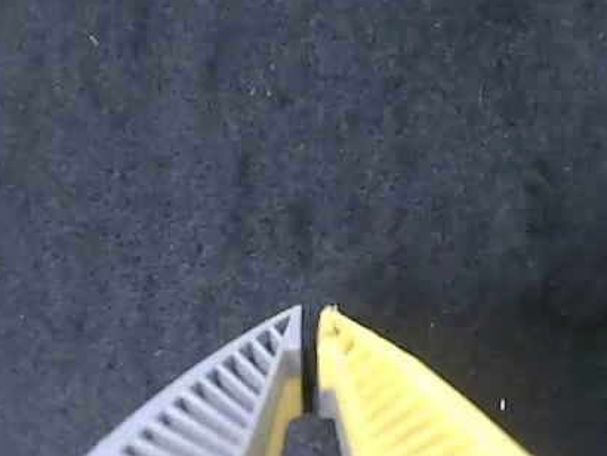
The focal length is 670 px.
[INFO] the surface at 307,208 depth from viewpoint: 149mm
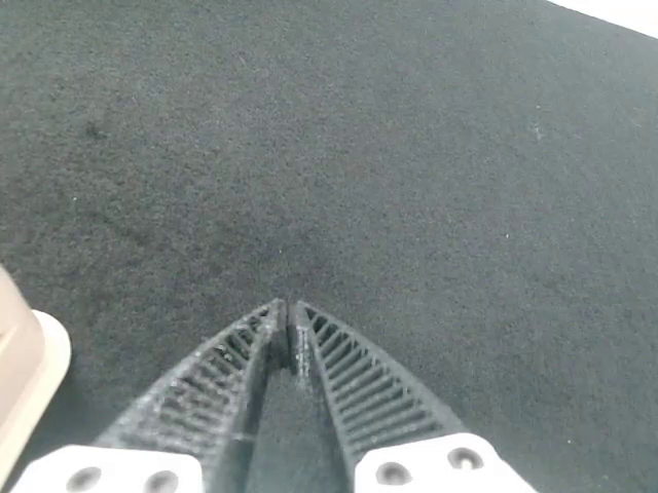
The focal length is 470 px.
[INFO] the surface at 513,185 depth from viewpoint: 226mm
